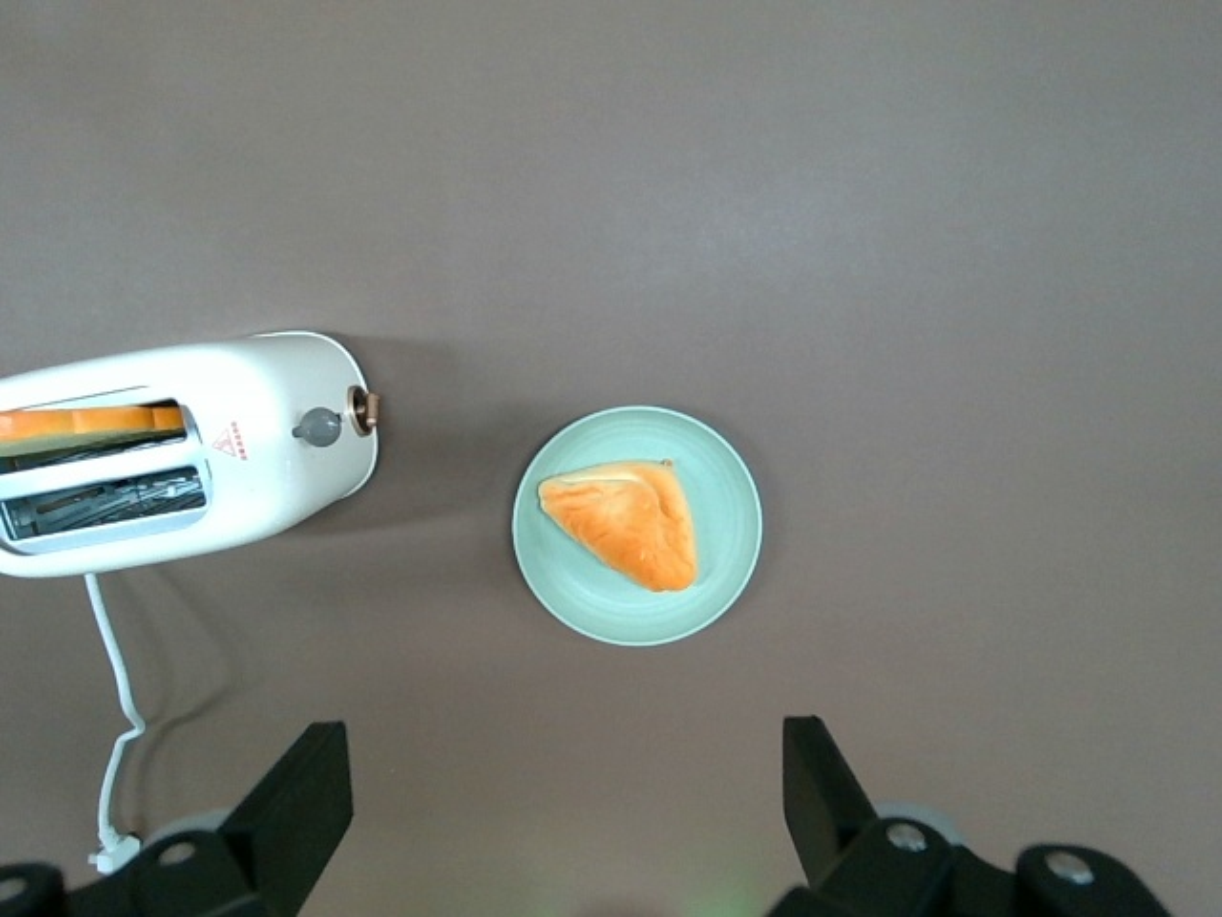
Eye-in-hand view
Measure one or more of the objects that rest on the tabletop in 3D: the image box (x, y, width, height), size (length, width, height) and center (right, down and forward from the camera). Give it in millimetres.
light green plate: [514, 407, 248, 239], [197, 194, 17], [22, 56, 603] mm

